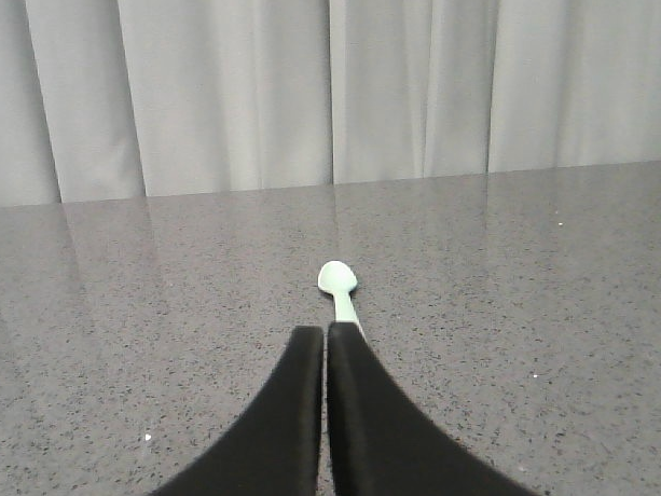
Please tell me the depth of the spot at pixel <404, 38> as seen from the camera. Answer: roughly 0.721 metres
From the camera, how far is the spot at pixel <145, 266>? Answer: roughly 0.519 metres
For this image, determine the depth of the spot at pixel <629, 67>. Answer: roughly 0.762 metres
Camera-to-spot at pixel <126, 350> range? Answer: roughly 0.380 metres
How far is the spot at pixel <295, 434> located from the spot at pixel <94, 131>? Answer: roughly 0.739 metres
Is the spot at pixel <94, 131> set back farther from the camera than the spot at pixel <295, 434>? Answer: yes
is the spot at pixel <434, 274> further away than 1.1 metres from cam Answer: no
